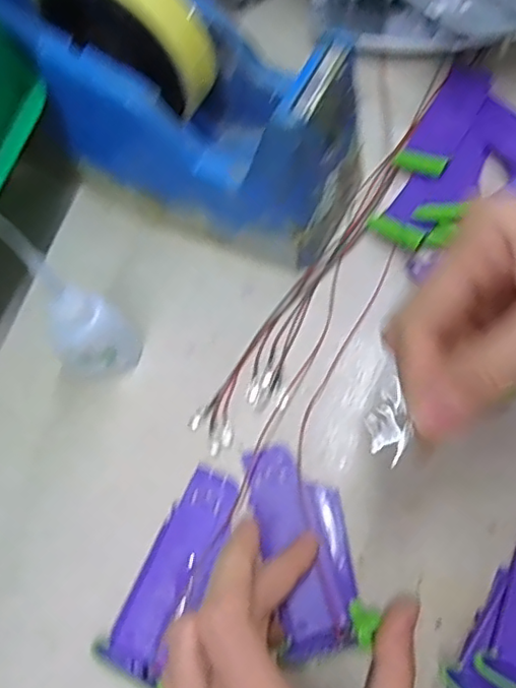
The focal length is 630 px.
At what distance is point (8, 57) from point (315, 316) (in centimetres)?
17.7

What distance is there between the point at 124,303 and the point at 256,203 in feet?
0.28

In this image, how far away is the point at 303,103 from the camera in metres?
0.25

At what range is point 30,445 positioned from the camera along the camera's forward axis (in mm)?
295

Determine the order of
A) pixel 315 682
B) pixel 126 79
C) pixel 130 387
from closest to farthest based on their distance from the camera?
pixel 315 682 → pixel 126 79 → pixel 130 387

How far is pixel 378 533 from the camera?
273 millimetres

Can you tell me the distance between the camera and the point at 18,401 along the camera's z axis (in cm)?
30.6

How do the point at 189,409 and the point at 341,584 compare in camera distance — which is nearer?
the point at 341,584

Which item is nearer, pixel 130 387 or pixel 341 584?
pixel 341 584

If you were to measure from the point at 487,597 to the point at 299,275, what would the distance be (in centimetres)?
17.2

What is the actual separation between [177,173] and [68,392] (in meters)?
0.12

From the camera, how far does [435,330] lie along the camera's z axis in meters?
0.21

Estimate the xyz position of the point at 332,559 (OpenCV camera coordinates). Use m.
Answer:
(0.032, 0.092, 0.266)

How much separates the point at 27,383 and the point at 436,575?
210mm

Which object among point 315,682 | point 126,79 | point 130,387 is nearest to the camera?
point 315,682

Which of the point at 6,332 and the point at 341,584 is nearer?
the point at 341,584

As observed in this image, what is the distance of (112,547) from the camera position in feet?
0.90

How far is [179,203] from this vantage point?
320 millimetres

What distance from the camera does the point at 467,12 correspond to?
337 mm

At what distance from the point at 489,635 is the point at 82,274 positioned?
0.828 feet

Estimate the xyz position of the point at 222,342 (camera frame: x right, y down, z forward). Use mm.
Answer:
(-17, 0, 312)

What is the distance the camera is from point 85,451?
0.29m

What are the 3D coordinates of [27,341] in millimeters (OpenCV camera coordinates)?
(-116, -1, 320)
